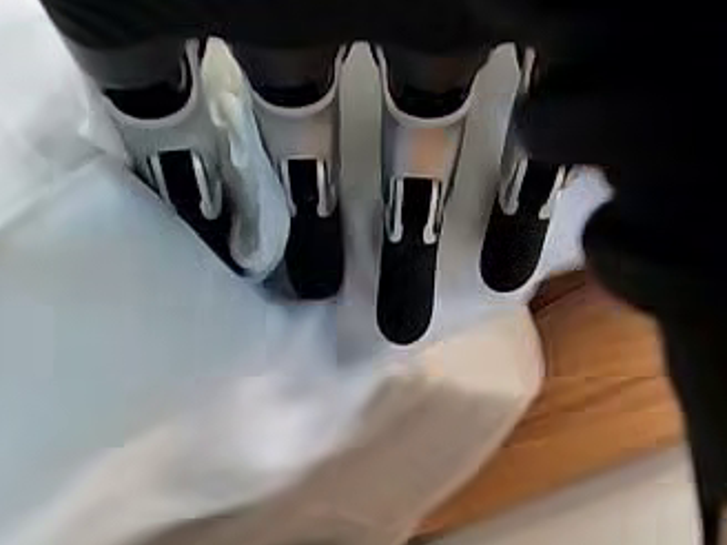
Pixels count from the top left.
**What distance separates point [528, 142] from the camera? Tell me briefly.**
The range from the camera to point [528, 142] is 7 cm.

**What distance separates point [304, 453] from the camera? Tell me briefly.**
The range from the camera to point [304, 453] is 16 cm.

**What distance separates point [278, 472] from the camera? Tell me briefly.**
The range from the camera to point [278, 472] is 16 cm.

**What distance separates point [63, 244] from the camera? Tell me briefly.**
The range from the camera to point [63, 244] is 12 cm.

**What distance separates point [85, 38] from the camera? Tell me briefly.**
The range from the camera to point [85, 38] is 9 cm.

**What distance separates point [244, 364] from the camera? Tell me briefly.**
The range from the camera to point [244, 364] is 14 cm.

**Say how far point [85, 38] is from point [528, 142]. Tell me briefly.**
The direct distance between point [85, 38] and point [528, 142] works out to 5 cm.

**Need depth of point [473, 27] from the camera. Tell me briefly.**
Point [473, 27] sits 7 cm from the camera.

